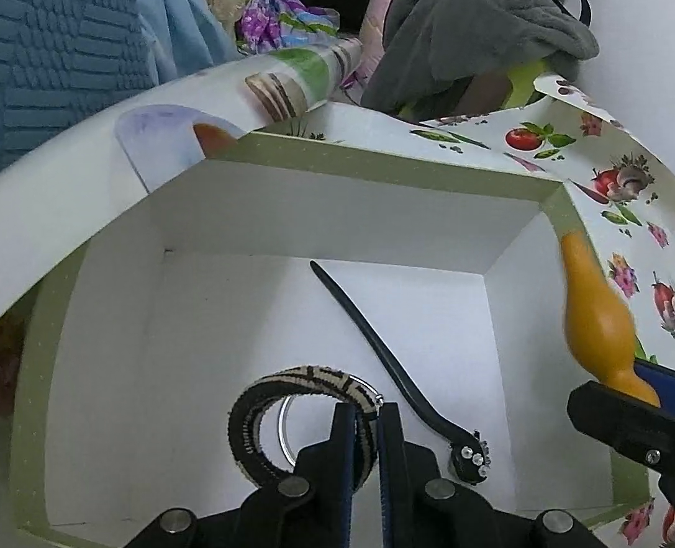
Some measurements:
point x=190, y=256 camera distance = 24.5 cm
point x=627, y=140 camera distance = 45.0 cm
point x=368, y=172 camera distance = 18.1 cm
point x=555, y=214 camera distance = 19.3 cm
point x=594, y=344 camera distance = 10.9 cm
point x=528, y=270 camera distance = 21.9 cm
